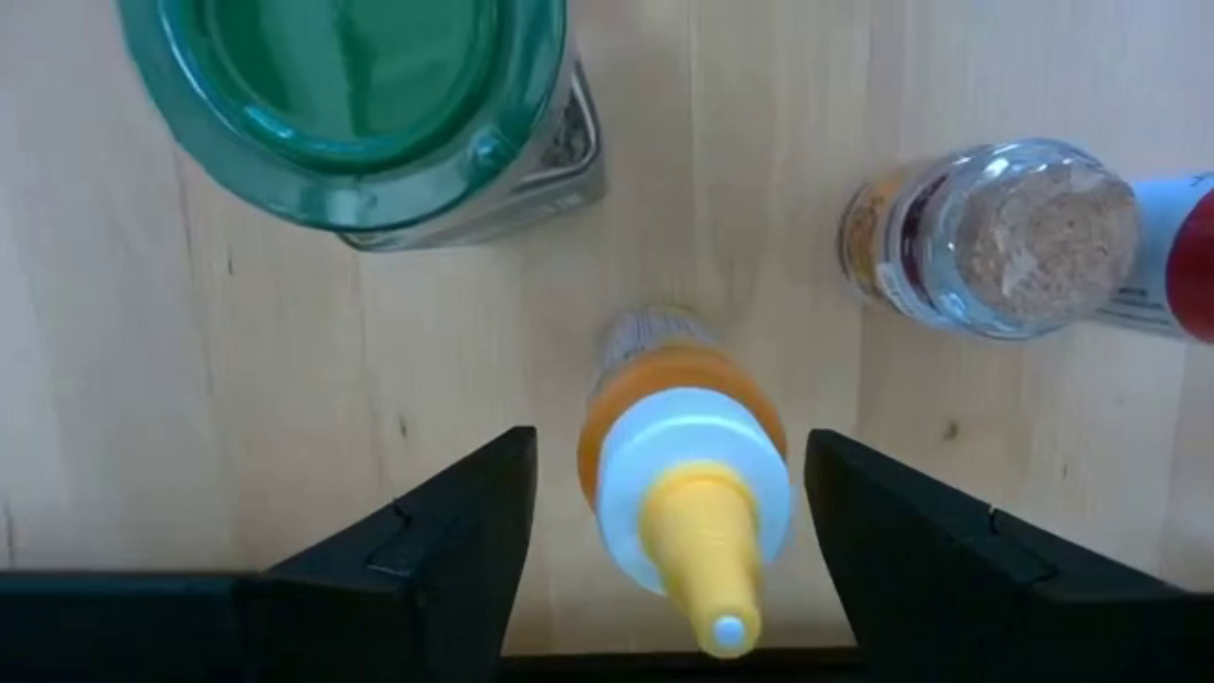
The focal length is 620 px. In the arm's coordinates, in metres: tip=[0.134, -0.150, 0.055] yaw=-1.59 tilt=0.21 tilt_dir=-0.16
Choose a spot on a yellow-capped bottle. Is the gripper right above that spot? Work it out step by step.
Yellow-capped bottle: pixel (680, 444)
Going straight down, the gripper lands at: (669, 454)
Gap right in the picture ≈ -0.001 m
Gap up in the picture ≈ 0.010 m
Picture right, in the arm's axes = (cos(yaw), sin(yaw)) = (cos(-1.59), sin(-1.59)) = (-0.019, -1.000)
Picture up, in the arm's axes = (-sin(yaw), cos(yaw)) = (1.000, -0.019)
Move = gap right × picture right + gap up × picture up = -0.001 × (-0.019, -1.000) + 0.010 × (1.000, -0.019) = (0.010, 0.001) m
New position = tip + move = (0.134, -0.150) + (0.010, 0.001) = (0.144, -0.149) m
Length of the move = √(0.010² + 0.001²) = 0.010 m
Lined up (within 0.02 m)? 0.010 < 0.02, so yes
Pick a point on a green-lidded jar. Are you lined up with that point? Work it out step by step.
Green-lidded jar: pixel (386, 114)
Going straight down, the gripper lands at: (669, 454)
Gap right in the picture ≈ -0.033 m
Gap up in the picture ≈ 0.048 m
Picture right, in the arm's axes = (cos(yaw), sin(yaw)) = (cos(-1.59), sin(-1.59)) = (-0.019, -1.000)
Picture up, in the arm's axes = (-sin(yaw), cos(yaw)) = (1.000, -0.019)
Move = gap right × picture right + gap up × picture up = -0.033 × (-0.019, -1.000) + 0.048 × (1.000, -0.019) = (0.049, 0.032) m
New position = tip + move = (0.134, -0.150) + (0.049, 0.032) = (0.183, -0.118) m
Length of the move = √(0.049² + 0.032²) = 0.059 m
Lined up (within 0.02 m)? 0.059 ≥ 0.02, so no
